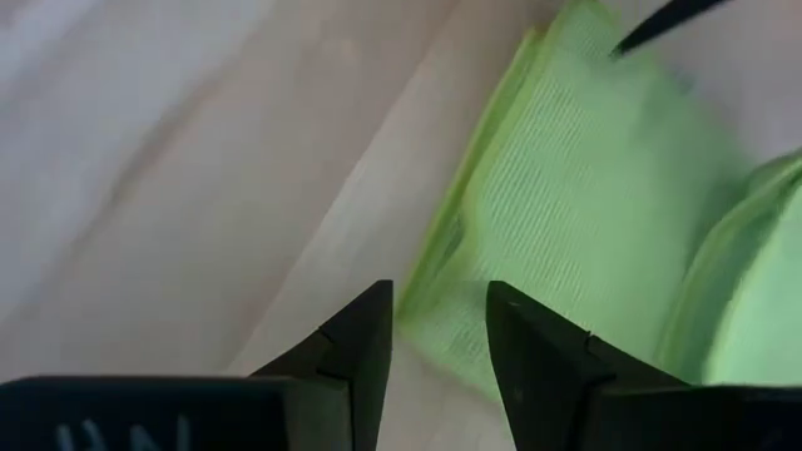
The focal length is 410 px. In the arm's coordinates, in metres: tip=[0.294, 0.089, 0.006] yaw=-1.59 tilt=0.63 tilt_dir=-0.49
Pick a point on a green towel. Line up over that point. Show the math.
Green towel: at (594, 189)
Going straight down, the gripper lands at: (420, 301)
Offset right in the image ≈ 0.070 m
Offset up in the image ≈ 0.042 m
Image right, in the arm's axes = (cos(yaw), sin(yaw)) = (cos(-1.59), sin(-1.59)) = (-0.019, -1.000)
Image up, in the arm's axes = (-sin(yaw), cos(yaw)) = (1.000, -0.019)
Move = offset right × image right + offset up × image up = 0.070 × (-0.019, -1.000) + 0.042 × (1.000, -0.019) = (0.041, -0.071) m
New position = tip + move = (0.294, 0.089) + (0.041, -0.071) = (0.335, 0.018) m
Distance to move = √(0.041² + (-0.071)²) = 0.082 m
Lined up already (within 0.02 m)? 0.082 ≥ 0.02, so no
